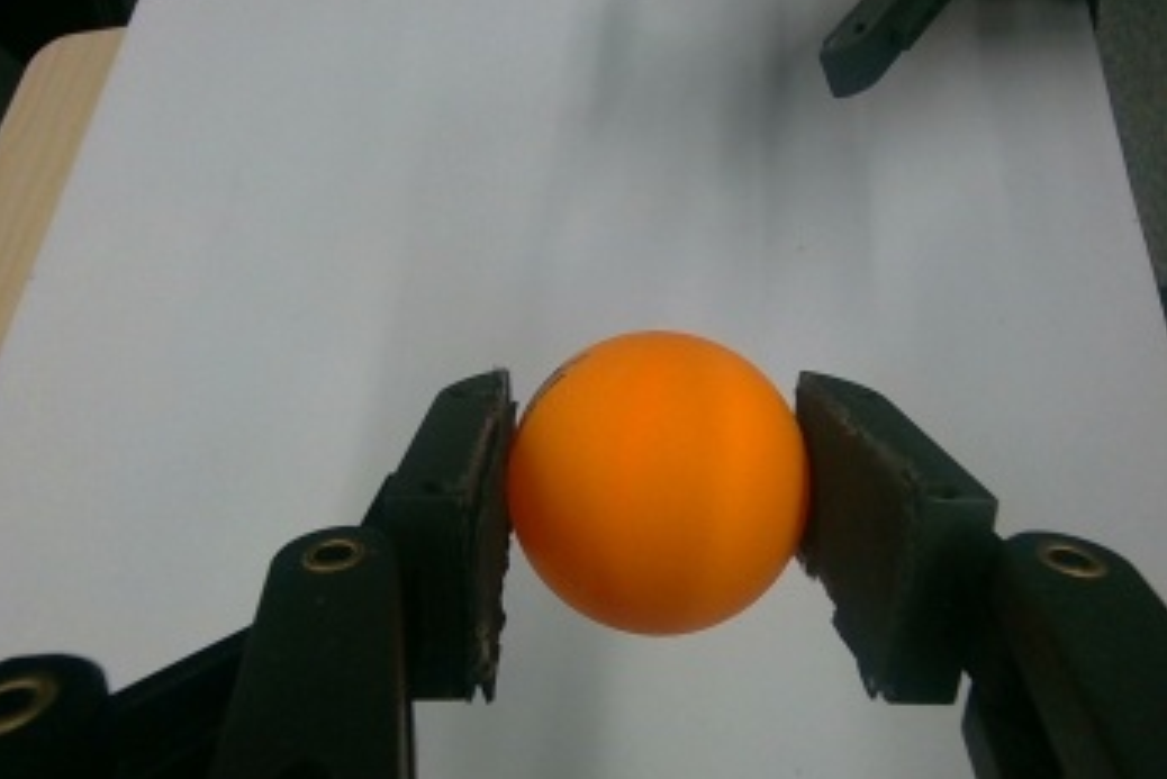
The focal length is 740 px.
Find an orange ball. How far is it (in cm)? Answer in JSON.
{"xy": [656, 470], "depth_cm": 7.5}
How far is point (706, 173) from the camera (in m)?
0.318
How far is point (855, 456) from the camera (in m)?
0.076
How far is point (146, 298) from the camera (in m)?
0.354
